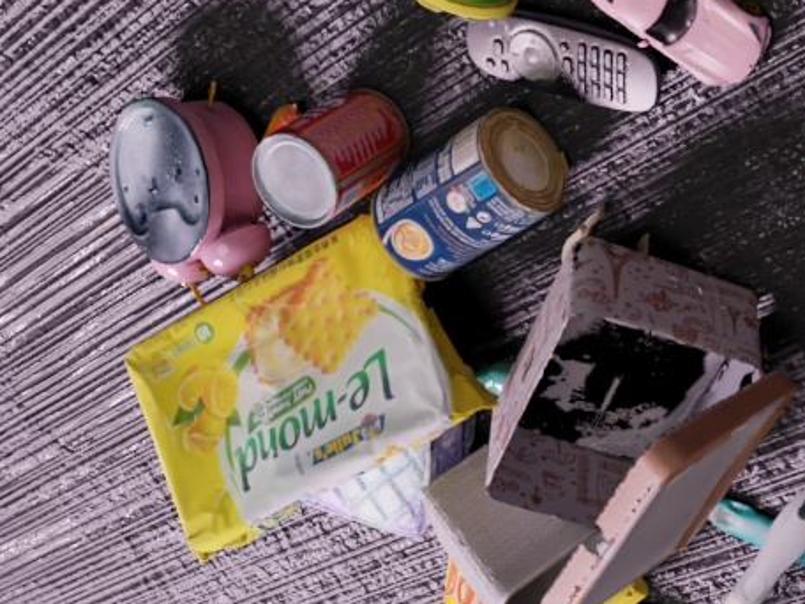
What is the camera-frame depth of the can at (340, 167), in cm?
106.3
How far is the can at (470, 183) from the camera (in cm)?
104.0
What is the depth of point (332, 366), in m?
1.069
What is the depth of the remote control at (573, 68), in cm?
99.1
